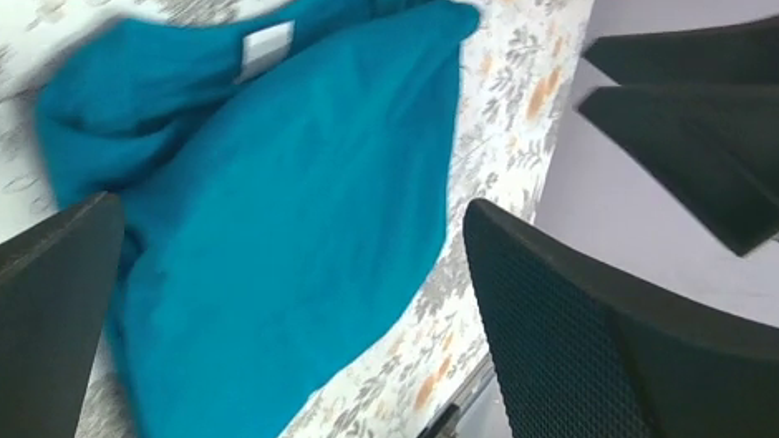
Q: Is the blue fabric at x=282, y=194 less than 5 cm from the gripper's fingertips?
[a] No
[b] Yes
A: [a]
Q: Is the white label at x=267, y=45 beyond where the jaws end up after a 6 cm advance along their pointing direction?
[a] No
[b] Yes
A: [b]
